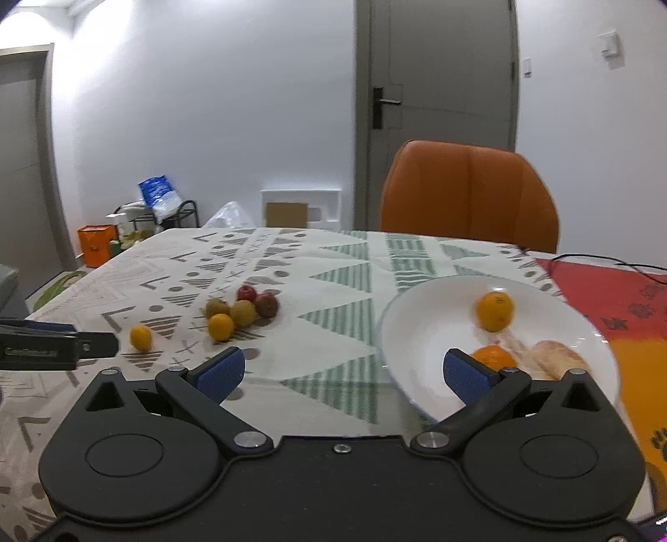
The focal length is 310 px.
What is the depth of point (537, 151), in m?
1.199
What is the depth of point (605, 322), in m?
0.289
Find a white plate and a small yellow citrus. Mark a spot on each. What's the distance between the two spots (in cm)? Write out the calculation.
White plate: at (429, 320), depth ≈ 27.4 cm
Small yellow citrus: at (221, 326), depth ≈ 26.5 cm
Gap across the image ≈ 18.9 cm
Depth gap = 27.4 - 26.5 = 0.9 cm
Straight-line distance = sqrt(gap across the image^2 + depth gap^2) = sqrt(18.9^2 + 0.9^2) = 18.9 cm
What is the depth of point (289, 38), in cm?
133.0
